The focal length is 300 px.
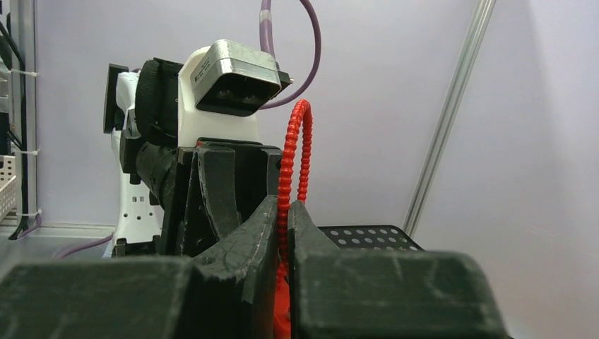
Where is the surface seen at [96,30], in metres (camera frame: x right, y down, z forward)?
(-0.402, -0.276, 0.603)

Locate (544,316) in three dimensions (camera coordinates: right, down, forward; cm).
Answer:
(51.6, 30.8, 62.5)

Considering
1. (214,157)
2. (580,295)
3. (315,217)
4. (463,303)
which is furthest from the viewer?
(315,217)

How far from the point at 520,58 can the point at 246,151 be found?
2.734 feet

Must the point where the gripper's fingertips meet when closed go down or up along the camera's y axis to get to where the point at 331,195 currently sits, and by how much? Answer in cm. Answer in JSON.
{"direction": "down", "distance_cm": 6.2}

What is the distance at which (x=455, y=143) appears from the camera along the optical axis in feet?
2.899

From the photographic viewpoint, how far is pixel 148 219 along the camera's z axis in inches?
17.66

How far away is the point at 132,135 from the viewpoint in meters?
0.283

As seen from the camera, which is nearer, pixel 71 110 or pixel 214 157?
pixel 214 157

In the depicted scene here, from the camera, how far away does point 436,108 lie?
89.8 cm

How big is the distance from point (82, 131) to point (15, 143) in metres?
0.116

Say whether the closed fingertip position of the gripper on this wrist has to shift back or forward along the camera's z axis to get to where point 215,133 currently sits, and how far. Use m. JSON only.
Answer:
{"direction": "forward", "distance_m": 0.046}

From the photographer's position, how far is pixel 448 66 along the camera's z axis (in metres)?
0.863

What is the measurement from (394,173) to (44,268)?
95.3 cm

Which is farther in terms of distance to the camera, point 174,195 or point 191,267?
point 174,195

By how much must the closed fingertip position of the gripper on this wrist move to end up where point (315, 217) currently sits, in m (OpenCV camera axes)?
(0.062, 0.127, 0.742)

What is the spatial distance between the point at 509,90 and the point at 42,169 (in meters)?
1.105

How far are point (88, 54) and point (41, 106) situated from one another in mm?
144

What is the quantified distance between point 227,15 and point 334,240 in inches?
23.52

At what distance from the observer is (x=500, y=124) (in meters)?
0.763

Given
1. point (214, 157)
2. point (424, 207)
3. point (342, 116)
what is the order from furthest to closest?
point (424, 207)
point (342, 116)
point (214, 157)

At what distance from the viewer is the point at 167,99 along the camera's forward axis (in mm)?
233

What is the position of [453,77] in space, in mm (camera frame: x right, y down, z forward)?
(459, -264, 878)

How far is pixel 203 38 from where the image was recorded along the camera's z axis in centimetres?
66.2

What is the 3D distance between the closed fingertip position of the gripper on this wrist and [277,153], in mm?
63

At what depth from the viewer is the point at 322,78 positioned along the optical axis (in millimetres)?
769

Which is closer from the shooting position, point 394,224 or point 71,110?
point 71,110
